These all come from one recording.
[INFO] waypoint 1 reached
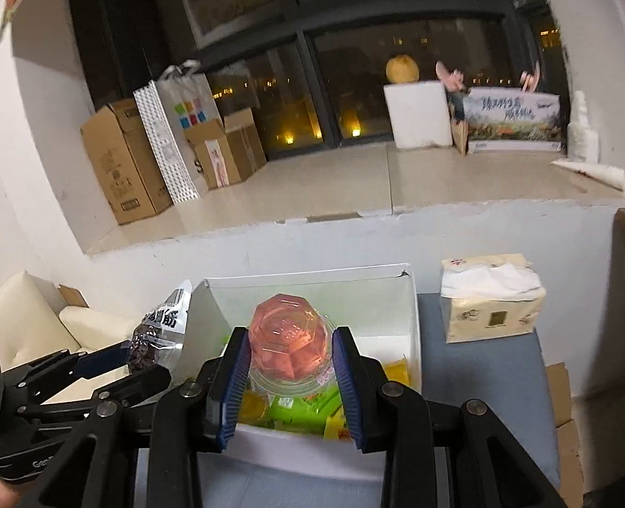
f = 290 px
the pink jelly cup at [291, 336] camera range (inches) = 4.2
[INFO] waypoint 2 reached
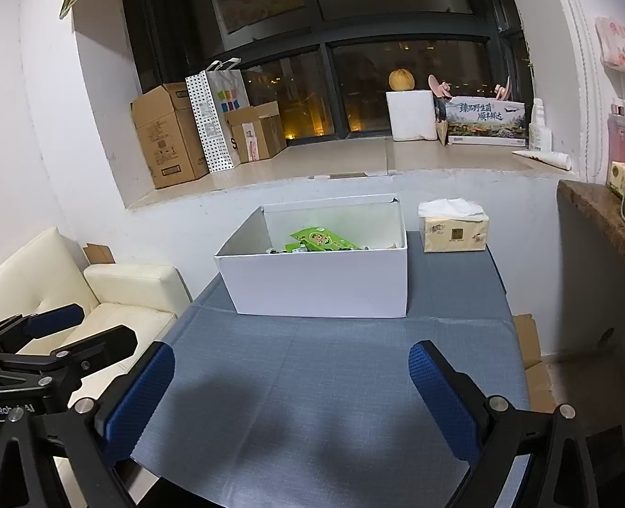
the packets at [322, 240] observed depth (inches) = 20.8
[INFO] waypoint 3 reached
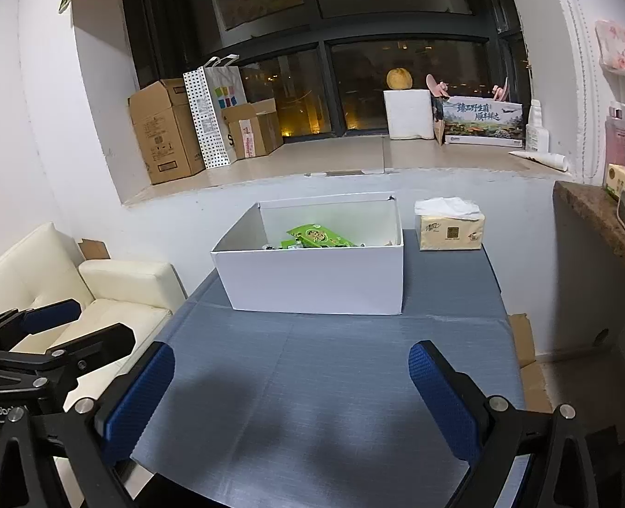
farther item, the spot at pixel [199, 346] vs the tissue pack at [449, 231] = tissue pack at [449, 231]
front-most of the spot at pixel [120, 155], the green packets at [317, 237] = green packets at [317, 237]
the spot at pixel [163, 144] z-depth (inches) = 35.7
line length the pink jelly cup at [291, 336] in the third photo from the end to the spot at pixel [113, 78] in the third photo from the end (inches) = 51.8
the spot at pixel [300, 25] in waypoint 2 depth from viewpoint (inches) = 37.0
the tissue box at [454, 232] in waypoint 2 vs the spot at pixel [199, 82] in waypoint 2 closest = tissue box at [454, 232] in waypoint 2
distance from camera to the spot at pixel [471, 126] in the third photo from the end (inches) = 22.1
